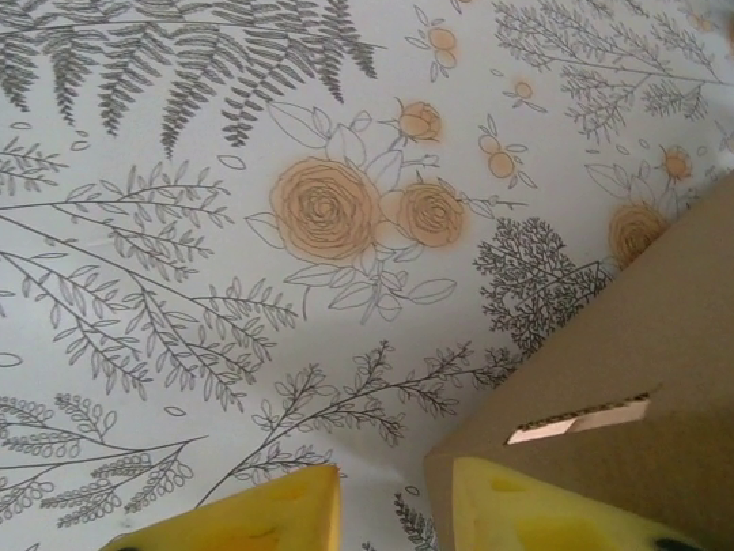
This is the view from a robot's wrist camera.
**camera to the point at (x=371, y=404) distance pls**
17.7cm.

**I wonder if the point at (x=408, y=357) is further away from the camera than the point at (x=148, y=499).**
Yes.

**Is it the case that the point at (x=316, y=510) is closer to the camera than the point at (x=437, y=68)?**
Yes.

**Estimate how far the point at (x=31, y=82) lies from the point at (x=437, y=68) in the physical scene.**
14.8cm.

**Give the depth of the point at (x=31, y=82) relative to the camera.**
17.2cm.

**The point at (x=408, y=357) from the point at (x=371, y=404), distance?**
2.2cm.

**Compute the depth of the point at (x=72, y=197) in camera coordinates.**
16.6cm.

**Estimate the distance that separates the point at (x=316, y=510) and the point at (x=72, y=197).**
13.7cm.

